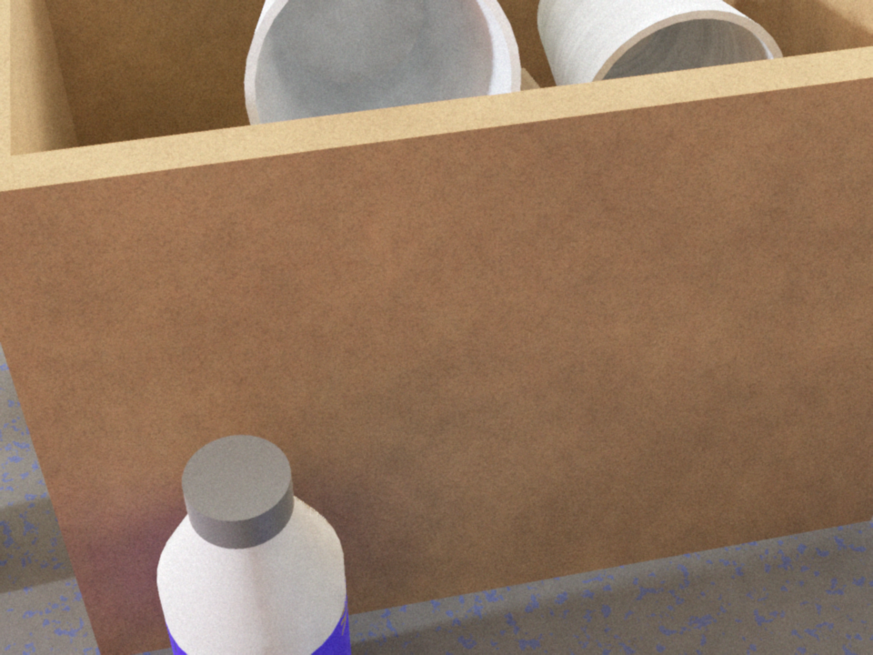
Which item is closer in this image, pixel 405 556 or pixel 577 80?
pixel 577 80

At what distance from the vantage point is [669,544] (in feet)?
1.744

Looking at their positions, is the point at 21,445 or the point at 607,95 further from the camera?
the point at 21,445

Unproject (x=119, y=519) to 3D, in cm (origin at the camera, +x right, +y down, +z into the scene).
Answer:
(-10.3, 6.2, 45.1)

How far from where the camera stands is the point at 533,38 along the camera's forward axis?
0.581 metres

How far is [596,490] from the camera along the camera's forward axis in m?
0.496

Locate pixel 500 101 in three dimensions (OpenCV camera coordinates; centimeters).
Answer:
(1.7, -6.1, 37.7)

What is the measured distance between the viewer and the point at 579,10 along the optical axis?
471 millimetres

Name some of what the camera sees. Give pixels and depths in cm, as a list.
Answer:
- bottle (251, 560): 38.8 cm

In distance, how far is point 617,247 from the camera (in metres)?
0.411

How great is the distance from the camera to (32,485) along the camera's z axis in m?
0.561

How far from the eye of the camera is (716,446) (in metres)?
0.493

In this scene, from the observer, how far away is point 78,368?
0.399 metres

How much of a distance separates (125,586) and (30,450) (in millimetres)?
120

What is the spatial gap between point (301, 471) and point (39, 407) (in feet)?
0.292

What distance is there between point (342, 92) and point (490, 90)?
81mm

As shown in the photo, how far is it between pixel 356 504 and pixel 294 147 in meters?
0.154

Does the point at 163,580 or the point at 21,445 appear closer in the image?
the point at 163,580
